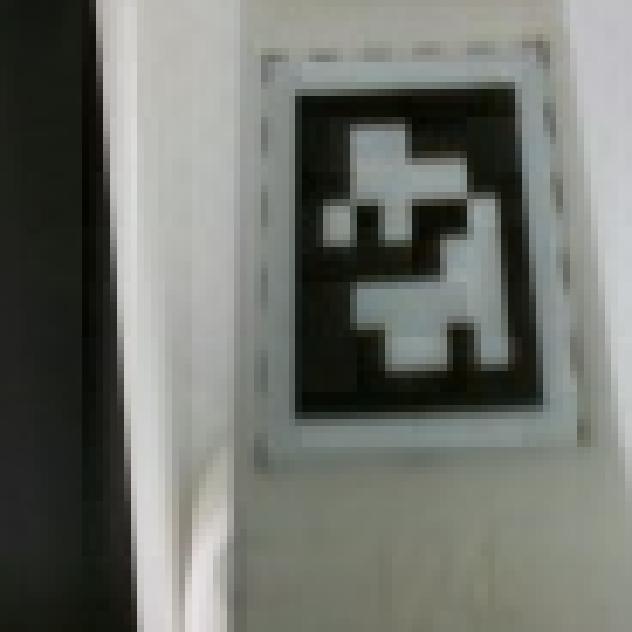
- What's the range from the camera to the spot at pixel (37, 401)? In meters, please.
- 0.247m.
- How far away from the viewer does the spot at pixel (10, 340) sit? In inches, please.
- 9.6in.
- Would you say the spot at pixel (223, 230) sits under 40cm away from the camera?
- Yep.
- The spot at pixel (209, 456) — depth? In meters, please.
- 0.247m.
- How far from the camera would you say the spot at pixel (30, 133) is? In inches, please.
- 9.4in.
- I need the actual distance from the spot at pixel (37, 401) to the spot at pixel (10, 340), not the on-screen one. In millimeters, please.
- 10mm.
